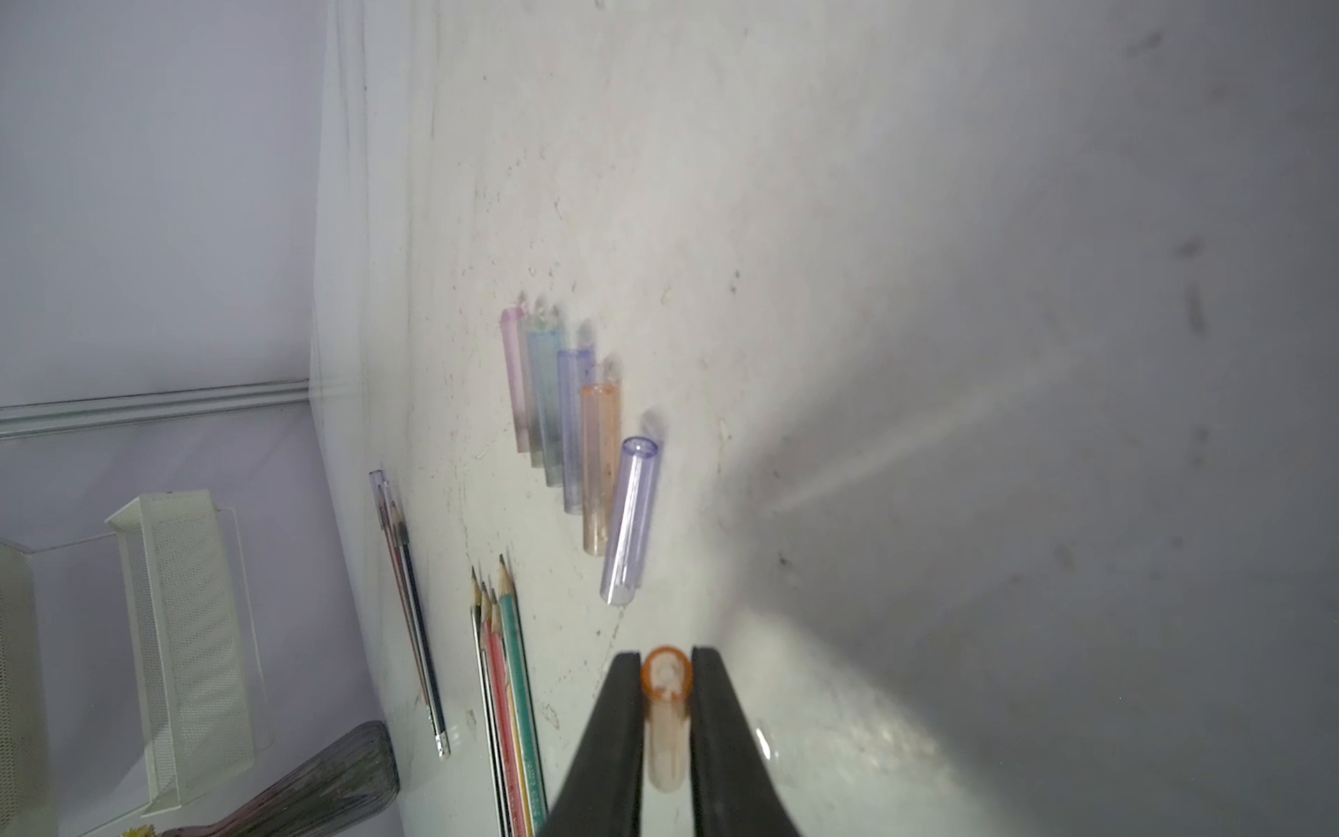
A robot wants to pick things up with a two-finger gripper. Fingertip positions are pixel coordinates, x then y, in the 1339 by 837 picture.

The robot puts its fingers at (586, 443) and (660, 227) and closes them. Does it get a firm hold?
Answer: No

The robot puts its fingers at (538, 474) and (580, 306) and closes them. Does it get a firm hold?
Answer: Yes

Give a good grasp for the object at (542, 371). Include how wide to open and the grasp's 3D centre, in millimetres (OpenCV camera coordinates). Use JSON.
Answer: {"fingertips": [[534, 481], [595, 303]], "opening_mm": 75, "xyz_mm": [-33, -1, 154]}

